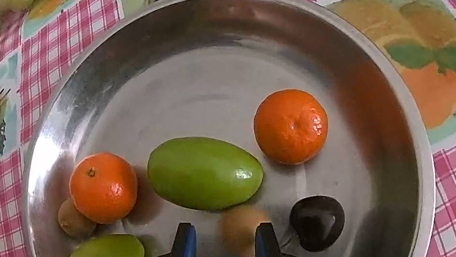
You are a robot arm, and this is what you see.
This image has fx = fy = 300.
> how long the oblong green fruit at (x=198, y=173) in real life
(in inches)
2.3 inches
> Find the real distance, not the image one, between the brown fruit at (x=74, y=224) and the round metal tray at (x=193, y=65). (in inches)
4.9 inches
> 0.6 inches wide hole, the oblong green fruit at (x=198, y=173) pass or not
Return a boolean.
false
